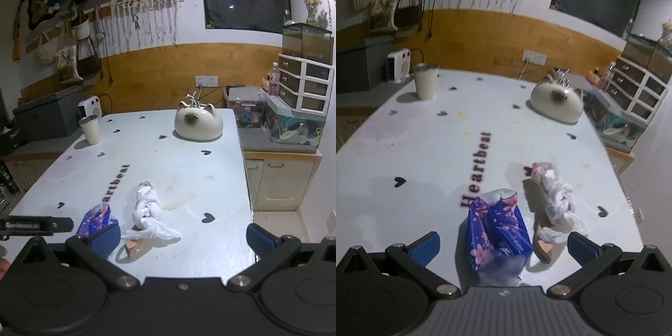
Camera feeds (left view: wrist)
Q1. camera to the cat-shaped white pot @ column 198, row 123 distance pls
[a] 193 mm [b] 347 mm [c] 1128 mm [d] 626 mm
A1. d

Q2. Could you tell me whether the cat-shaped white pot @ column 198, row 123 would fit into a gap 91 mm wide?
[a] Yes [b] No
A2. b

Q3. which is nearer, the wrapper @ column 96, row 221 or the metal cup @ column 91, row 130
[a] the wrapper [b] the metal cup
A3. a

